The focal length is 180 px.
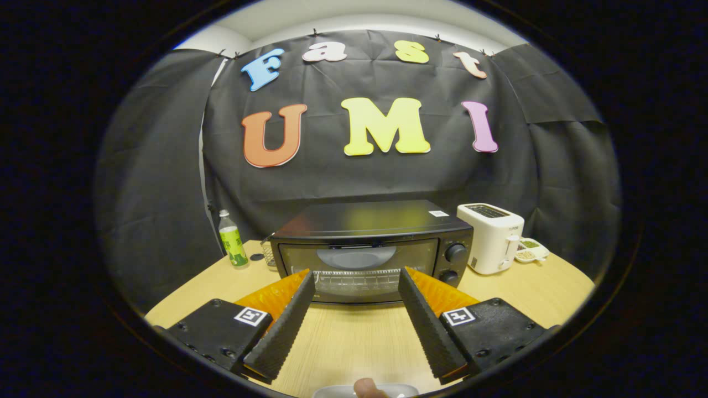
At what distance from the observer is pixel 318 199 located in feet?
2.14

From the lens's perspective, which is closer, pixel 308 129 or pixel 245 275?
pixel 245 275

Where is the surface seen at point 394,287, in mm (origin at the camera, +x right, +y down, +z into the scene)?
(62, 159, 275)

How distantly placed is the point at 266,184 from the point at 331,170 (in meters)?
0.27

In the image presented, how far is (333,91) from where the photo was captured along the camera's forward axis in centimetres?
64.4

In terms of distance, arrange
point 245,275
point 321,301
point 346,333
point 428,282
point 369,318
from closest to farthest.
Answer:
point 428,282
point 346,333
point 369,318
point 321,301
point 245,275

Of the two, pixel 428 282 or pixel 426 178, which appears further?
pixel 426 178

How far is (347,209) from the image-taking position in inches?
15.23

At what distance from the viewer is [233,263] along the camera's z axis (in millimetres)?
423

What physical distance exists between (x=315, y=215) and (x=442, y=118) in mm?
701

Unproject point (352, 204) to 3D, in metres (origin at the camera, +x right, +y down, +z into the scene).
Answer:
(-0.014, -0.004, 0.436)

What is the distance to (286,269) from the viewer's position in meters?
0.27

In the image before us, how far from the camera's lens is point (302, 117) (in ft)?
2.12

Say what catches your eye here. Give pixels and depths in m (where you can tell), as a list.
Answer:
- bottle (232, 240): 0.414 m
- black toaster oven (371, 251): 0.232 m
- white toaster (491, 236): 0.309 m
- pale dish (336, 391)

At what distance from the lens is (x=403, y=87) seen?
0.64 m

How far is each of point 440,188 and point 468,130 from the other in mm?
350

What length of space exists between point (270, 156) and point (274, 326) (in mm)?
729

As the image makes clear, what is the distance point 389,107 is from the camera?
651mm
